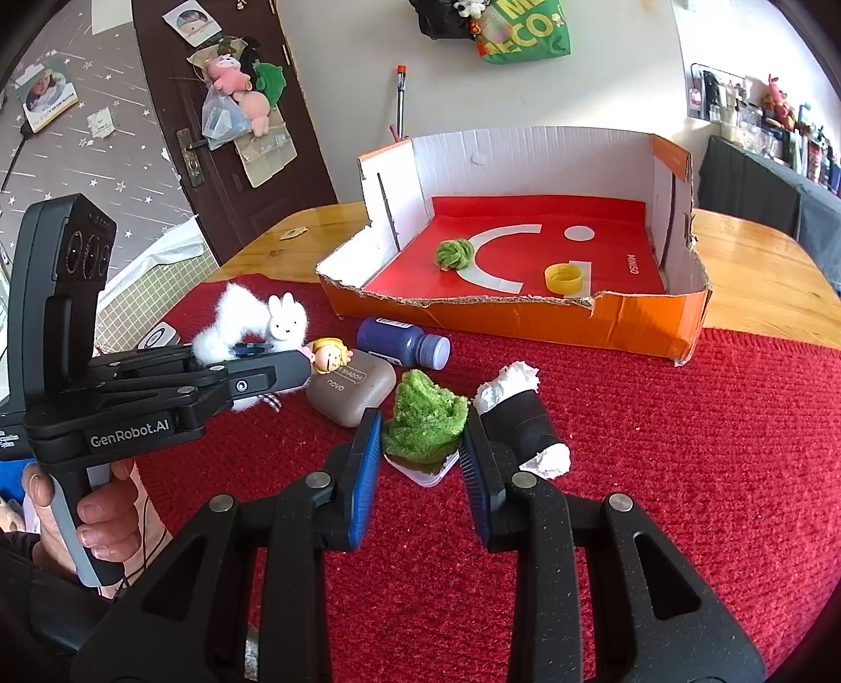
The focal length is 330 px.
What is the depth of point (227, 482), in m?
0.17
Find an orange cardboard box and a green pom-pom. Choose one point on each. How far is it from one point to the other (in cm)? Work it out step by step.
Orange cardboard box: at (500, 162), depth ≈ 31.6 cm
Green pom-pom: at (453, 252), depth ≈ 27.6 cm
Gap in the image plane ≈ 13.4 cm
Depth gap = 31.6 - 27.6 = 4.0 cm
Straight-line distance = sqrt(gap in the image plane^2 + depth gap^2) = sqrt(13.4^2 + 4.0^2) = 14.0 cm
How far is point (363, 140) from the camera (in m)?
1.35
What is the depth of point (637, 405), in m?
0.15
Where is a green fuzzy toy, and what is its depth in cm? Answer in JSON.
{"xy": [424, 430], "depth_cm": 10.7}
